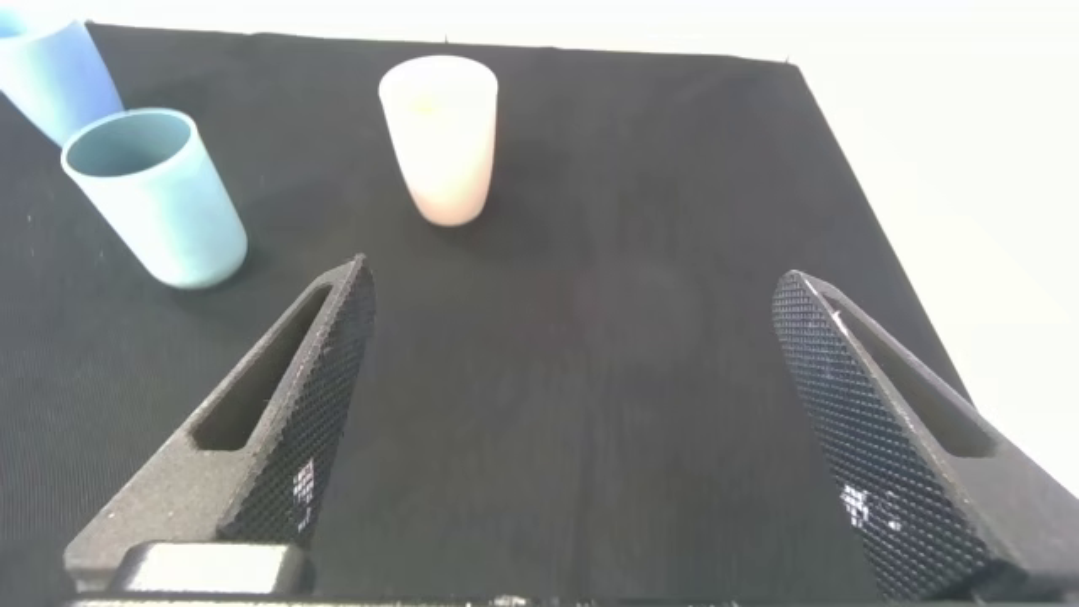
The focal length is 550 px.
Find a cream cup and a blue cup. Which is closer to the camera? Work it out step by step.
Cream cup: pixel (440, 139), depth ~ 35.5 cm
Blue cup: pixel (49, 71), depth ~ 41.1 cm
Comparison: 35.5 < 41.1
Closer: cream cup
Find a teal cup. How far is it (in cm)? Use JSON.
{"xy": [159, 193], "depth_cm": 31.6}
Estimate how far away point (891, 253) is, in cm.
42.7
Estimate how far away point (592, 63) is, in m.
0.627
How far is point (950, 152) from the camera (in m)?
0.516
